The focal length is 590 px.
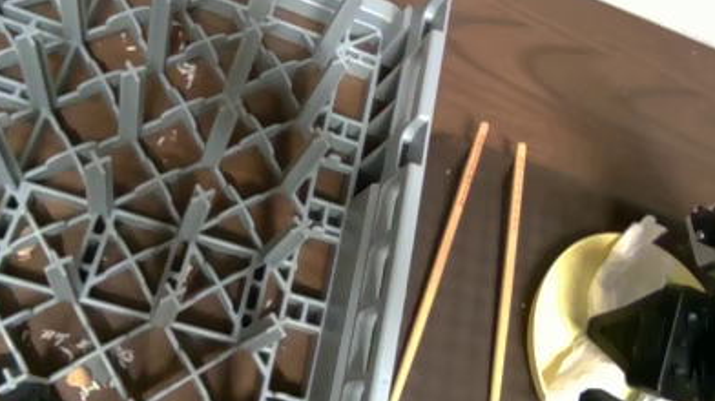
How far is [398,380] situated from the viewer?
38.5 centimetres

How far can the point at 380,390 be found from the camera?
284 mm

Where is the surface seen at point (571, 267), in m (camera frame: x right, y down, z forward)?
(0.159, 0.050, 0.454)

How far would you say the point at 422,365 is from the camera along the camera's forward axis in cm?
39.8

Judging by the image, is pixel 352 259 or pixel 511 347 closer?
pixel 352 259

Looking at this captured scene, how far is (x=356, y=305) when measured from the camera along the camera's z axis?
0.340 m

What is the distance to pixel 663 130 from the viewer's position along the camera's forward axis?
1.860 ft

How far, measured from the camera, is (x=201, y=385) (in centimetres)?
33.6

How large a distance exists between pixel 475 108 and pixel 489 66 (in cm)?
4.7

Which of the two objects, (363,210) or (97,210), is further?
(363,210)

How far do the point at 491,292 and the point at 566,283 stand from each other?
6.0 cm

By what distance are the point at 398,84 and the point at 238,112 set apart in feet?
0.366

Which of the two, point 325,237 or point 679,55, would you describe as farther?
point 679,55

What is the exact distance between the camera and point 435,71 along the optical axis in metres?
0.359

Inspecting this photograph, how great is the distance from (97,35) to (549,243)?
361 mm

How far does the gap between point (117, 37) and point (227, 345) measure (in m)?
0.217

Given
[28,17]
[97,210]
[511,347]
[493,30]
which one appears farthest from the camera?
[493,30]

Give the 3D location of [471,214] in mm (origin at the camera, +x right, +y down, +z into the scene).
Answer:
(84, 10, 452)

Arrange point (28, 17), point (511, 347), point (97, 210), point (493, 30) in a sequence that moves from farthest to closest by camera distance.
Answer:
point (493, 30) > point (511, 347) > point (28, 17) > point (97, 210)

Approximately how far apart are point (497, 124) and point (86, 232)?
12.83 inches

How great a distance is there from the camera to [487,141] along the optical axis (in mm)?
486

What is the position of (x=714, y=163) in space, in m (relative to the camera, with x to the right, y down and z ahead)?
(0.333, -0.035, 0.578)

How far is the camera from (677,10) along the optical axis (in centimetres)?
59.4
